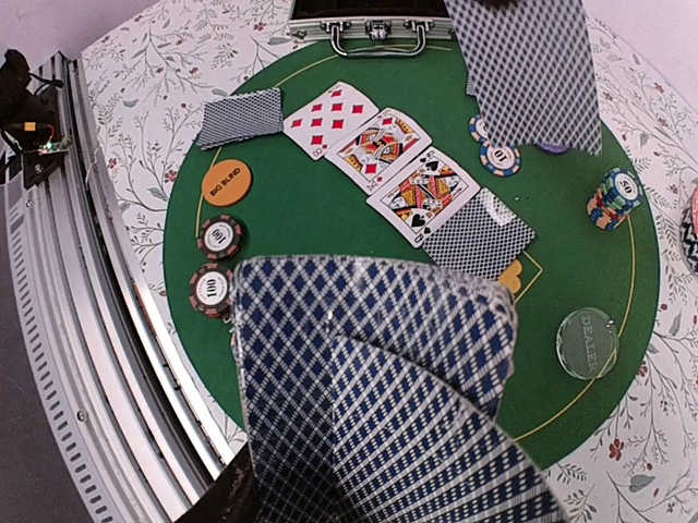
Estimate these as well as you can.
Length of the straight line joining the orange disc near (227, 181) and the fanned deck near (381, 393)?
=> Somewhere around 29.9 cm.
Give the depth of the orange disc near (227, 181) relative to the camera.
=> Maybe 32.3 cm.
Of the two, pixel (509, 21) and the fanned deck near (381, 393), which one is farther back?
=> The more distant is pixel (509, 21).
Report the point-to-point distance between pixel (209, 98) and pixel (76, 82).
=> They're about 28.0 cm apart.
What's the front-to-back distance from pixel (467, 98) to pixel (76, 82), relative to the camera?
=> That's about 6.9 cm.
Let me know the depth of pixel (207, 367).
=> About 27.4 cm.
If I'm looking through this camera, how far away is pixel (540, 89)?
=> The camera is 13.4 cm from pixel (540, 89).
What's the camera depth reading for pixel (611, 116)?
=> Close to 34.0 cm.
